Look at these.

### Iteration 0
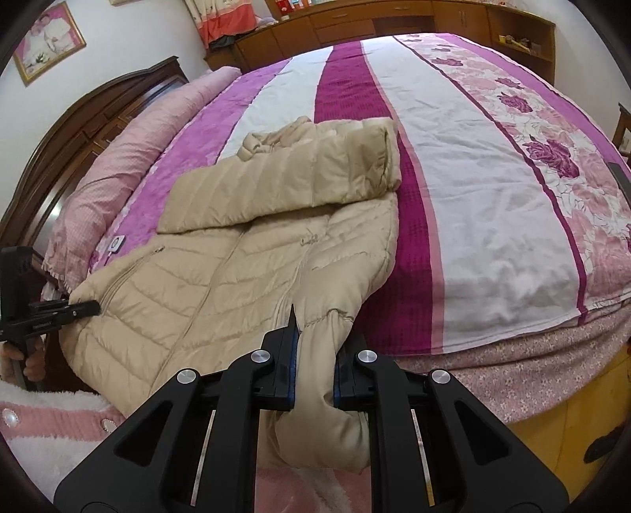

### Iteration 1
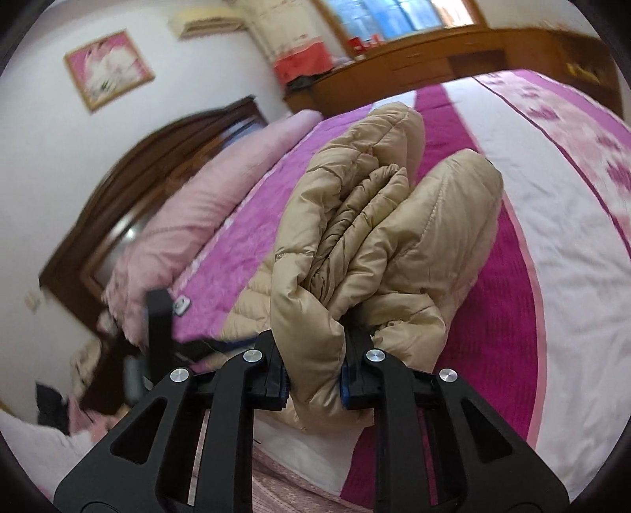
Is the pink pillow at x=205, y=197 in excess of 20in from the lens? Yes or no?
Yes.
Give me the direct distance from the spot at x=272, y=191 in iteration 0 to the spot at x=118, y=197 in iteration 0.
31.3in.
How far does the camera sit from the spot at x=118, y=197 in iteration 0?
26.6in.
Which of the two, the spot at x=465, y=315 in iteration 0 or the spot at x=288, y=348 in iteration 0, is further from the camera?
The spot at x=465, y=315 in iteration 0.
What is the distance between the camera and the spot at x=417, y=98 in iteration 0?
16.9in.
